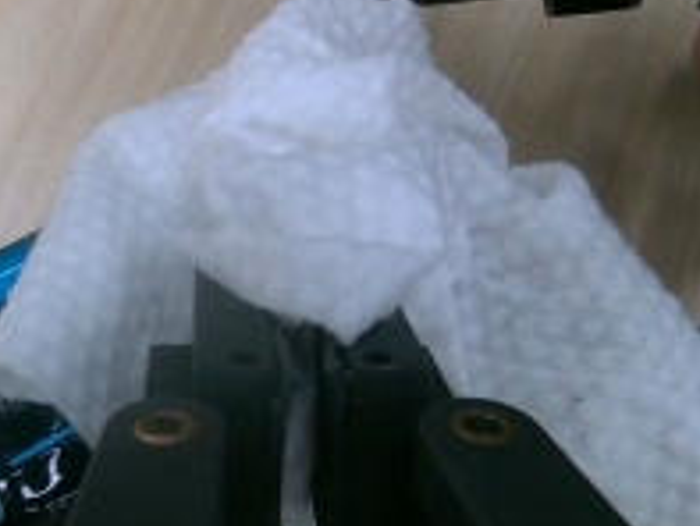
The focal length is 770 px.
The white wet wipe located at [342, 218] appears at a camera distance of 8 centimetres.
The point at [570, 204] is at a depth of 10 centimetres.
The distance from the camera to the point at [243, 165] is 8 centimetres.
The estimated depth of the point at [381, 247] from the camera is 8 centimetres.
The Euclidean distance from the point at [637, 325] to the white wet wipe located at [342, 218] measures 4 centimetres.
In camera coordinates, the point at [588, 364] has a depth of 10 centimetres.
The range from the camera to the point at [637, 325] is 10 centimetres.
